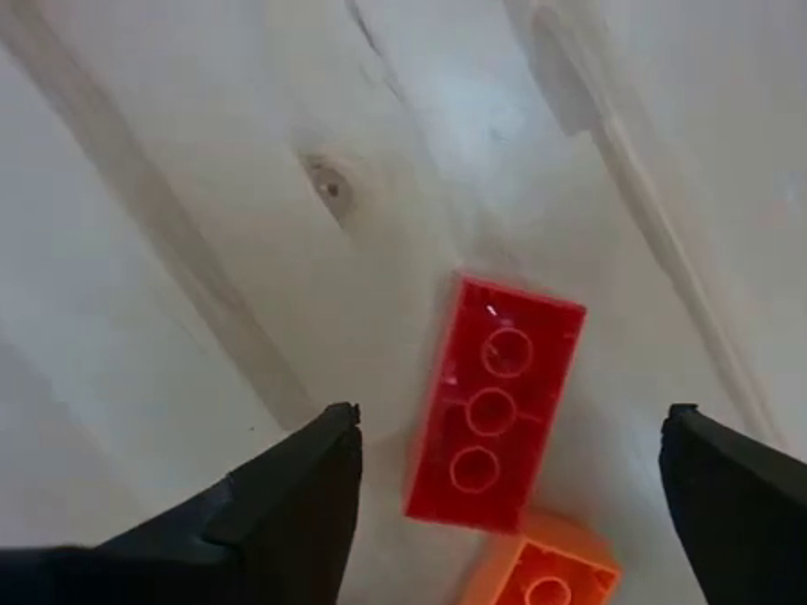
1. Within 4 cm, is the end effector aimed at the orange block seen at (532, 589)? Answer yes or no.
No
2. Does the TCP fall short of the orange block seen at (532, 589) after 6 cm along its heading? Answer yes or no.
No
